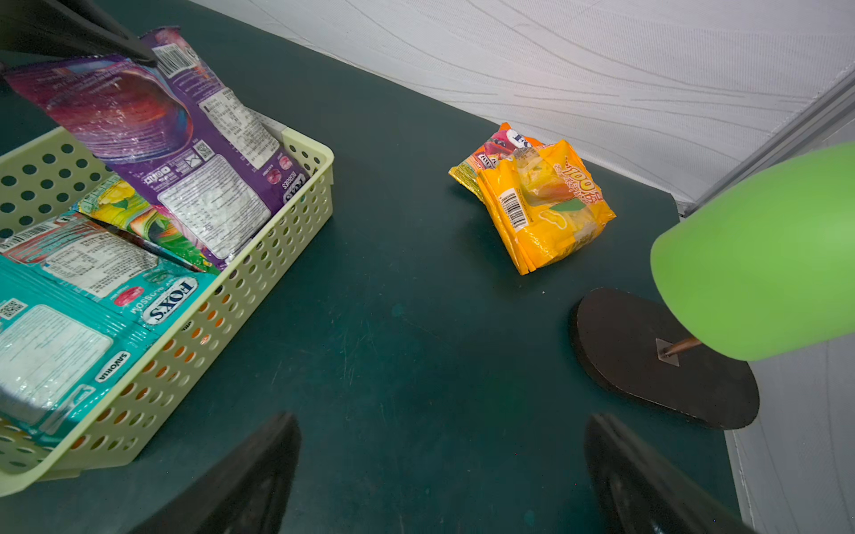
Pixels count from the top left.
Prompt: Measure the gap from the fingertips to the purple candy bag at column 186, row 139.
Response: About 28.2 cm from the purple candy bag at column 186, row 139.

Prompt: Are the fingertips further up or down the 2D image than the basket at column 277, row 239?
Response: In the 2D image, the fingertips appear further down.

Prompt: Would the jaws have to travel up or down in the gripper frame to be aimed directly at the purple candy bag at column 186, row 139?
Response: For pointing at the purple candy bag at column 186, row 139, the required vertical shift in the gripper's frame is up.

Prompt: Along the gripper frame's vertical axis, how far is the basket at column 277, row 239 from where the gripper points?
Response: The TCP, moving up or down in the gripper's frame to center on the basket at column 277, row 239, needs to go 2.2 cm down.

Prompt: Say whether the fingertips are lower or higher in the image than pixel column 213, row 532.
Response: The fingertips are higher in the image.

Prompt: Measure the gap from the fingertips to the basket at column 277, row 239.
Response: About 25.3 cm from the basket at column 277, row 239.

